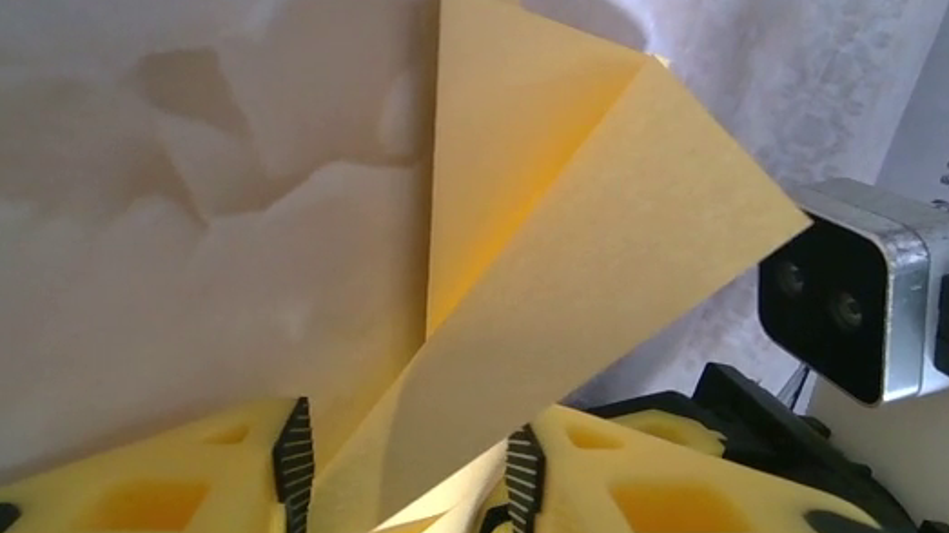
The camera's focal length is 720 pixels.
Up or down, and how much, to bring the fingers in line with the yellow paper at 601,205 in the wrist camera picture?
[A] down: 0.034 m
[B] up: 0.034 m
B

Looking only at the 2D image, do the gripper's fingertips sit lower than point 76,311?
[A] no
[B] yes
B

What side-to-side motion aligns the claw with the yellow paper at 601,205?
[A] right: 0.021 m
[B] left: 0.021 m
A

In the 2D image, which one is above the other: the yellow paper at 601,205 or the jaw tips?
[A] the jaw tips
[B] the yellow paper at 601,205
B

